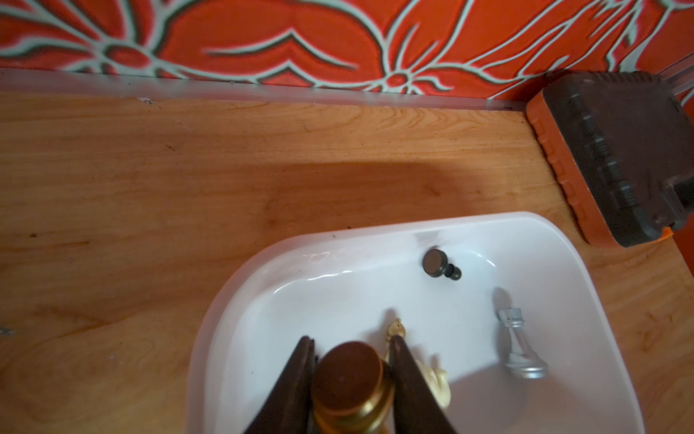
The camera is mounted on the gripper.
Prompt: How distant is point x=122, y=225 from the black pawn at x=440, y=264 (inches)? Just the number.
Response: 8.5

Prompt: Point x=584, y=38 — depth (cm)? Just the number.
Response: 27.8

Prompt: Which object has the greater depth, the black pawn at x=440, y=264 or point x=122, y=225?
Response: black pawn at x=440, y=264

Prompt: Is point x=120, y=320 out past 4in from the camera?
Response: Yes.

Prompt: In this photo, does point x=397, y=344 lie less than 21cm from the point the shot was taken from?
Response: Yes.

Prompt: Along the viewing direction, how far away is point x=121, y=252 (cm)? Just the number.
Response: 14.5

